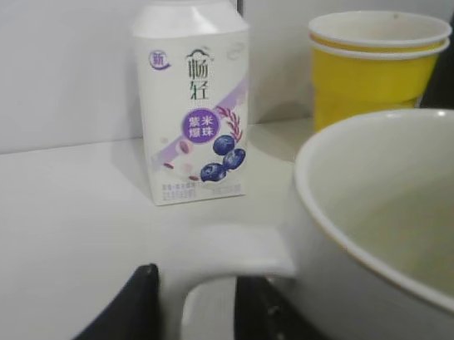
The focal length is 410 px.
What translation, sideways and vertical only, points the jaws at the cup seen at x=355, y=82?
1. right 3.3 inches, down 1.8 inches
2. right 3.3 inches, up 1.8 inches
3. left 3.3 inches, up 1.8 inches
4. left 3.3 inches, down 1.8 inches
2
